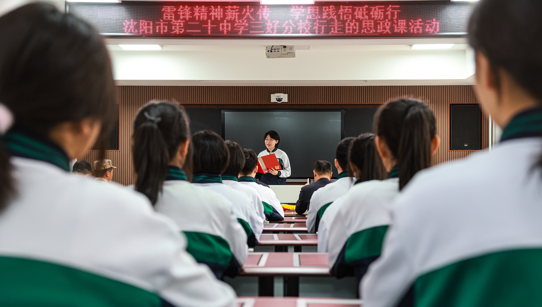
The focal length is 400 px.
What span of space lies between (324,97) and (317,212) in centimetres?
465

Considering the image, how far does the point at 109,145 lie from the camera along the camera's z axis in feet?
25.2

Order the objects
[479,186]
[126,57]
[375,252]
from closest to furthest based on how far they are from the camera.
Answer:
1. [479,186]
2. [375,252]
3. [126,57]

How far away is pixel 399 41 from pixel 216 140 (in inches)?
106

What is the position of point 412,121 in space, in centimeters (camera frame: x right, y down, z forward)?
(48, -11, 135)

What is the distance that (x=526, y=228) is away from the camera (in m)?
0.55

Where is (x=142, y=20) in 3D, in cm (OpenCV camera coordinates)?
(-114, -118, 357)

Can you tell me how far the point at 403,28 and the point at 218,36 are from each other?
5.39 feet

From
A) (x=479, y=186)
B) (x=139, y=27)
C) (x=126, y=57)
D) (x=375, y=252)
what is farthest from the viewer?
(x=126, y=57)

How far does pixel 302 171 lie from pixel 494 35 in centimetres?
695

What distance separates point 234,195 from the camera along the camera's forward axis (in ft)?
7.59

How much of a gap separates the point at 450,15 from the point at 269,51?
7.93 ft

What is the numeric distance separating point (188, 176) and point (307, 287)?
0.73 m

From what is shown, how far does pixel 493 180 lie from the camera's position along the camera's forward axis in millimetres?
563

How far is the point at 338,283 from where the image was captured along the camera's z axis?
1761mm

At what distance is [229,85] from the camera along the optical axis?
24.1 ft

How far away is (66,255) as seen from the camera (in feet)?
1.80

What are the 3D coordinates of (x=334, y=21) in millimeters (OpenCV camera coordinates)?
(568, -1173, 3580)

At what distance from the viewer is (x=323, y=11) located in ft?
11.7

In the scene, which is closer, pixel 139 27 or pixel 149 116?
pixel 149 116

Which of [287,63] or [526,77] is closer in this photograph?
[526,77]

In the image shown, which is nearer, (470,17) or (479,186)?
(479,186)

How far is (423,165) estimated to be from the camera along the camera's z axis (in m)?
1.33
